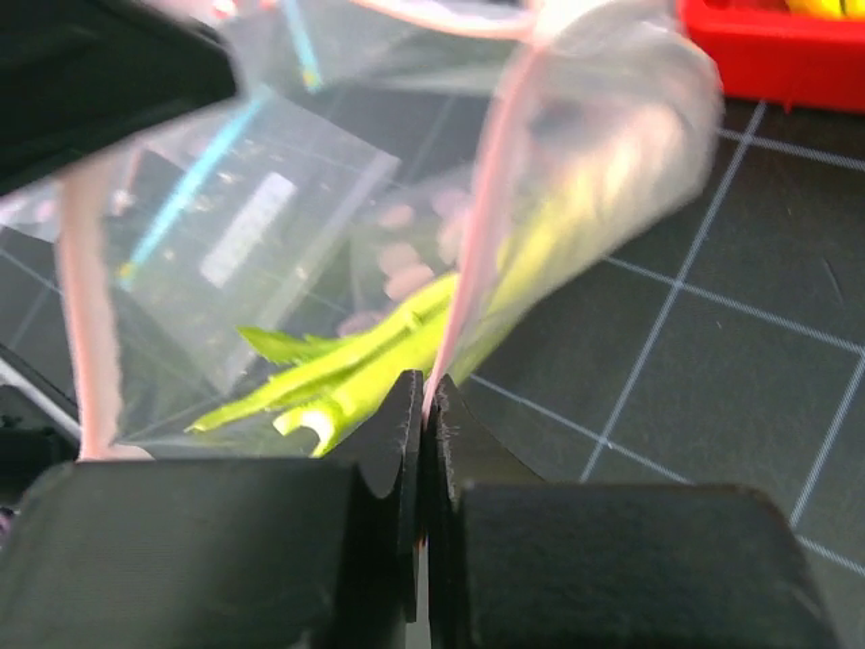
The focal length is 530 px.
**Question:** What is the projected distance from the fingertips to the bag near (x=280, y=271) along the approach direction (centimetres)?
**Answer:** approximately 22.4 cm

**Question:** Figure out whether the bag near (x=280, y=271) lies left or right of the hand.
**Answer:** left

